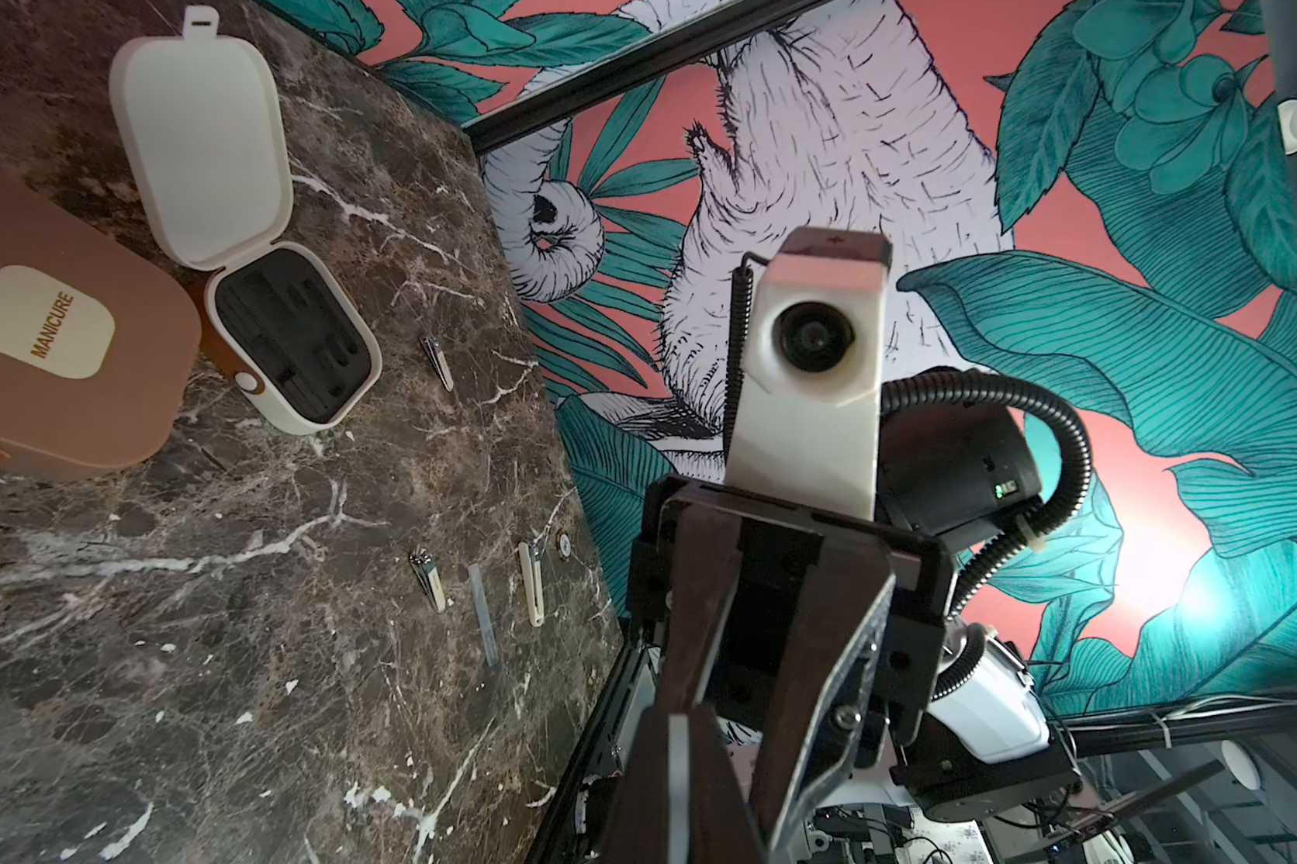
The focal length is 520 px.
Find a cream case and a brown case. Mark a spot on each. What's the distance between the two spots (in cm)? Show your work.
Cream case: at (288, 340), depth ≈ 35.2 cm
Brown case: at (76, 420), depth ≈ 22.5 cm
Offset in the image plane ≈ 5.4 cm
Depth offset = 35.2 − 22.5 = 12.7 cm
Total distance = √(offset in the image plane² + depth offset²) = √(5.4² + 12.7²) = 13.8 cm
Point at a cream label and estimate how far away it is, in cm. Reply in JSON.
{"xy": [60, 326], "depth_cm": 22.8}
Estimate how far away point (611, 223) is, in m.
0.760
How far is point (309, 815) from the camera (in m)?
0.305
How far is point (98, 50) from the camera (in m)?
0.294
